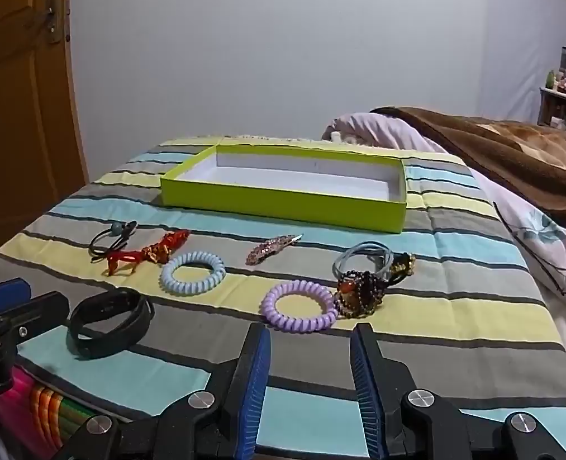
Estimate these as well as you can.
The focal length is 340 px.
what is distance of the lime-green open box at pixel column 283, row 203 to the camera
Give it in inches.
Roughly 13.7 in.

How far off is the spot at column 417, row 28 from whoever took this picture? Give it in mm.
About 1401 mm from the camera.

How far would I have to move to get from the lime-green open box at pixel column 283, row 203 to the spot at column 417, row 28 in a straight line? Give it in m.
Best guess: 1.579 m.

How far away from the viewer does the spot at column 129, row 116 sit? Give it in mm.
The depth is 1315 mm.

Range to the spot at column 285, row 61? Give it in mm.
Estimated at 1363 mm.

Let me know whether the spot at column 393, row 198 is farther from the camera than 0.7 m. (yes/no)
no

